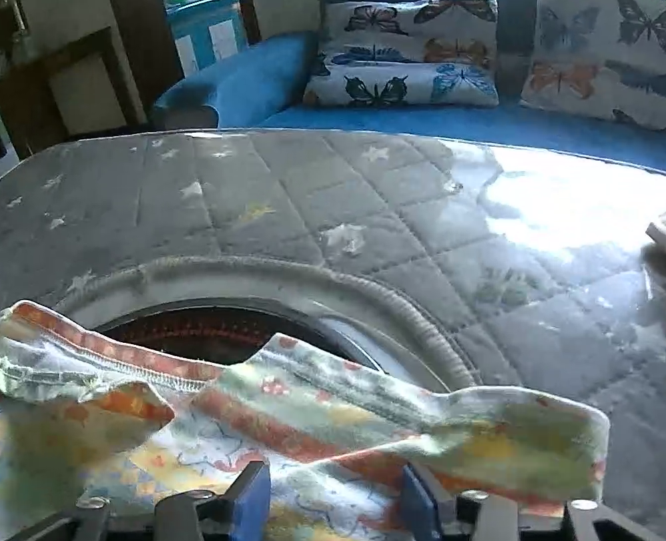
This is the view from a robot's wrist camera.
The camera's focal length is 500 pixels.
The distance from the camera to the point at (102, 199) comes out to 41.9 cm.
Looking through the camera, the grey quilted table @ (269, 205) is about 33.9 cm away.
Seen from the camera, the point at (471, 190) lies at a depth of 31.5 cm.
